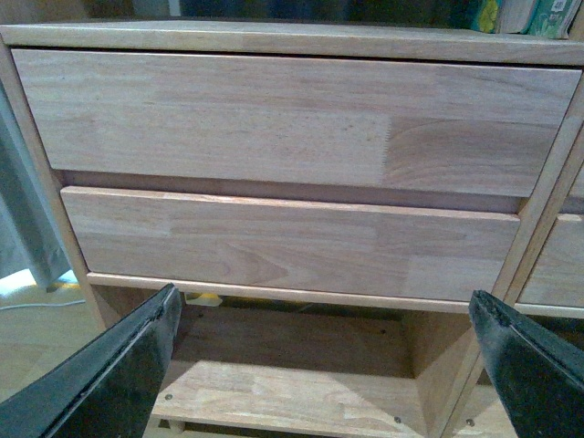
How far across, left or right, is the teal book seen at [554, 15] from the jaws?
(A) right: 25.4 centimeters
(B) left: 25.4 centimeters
(A)
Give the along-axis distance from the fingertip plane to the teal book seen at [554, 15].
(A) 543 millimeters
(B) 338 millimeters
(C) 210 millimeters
(B)
